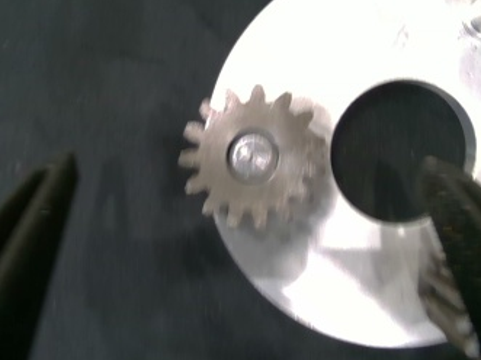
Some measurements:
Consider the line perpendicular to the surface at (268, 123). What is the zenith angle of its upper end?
1°.
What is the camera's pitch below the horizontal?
84°.
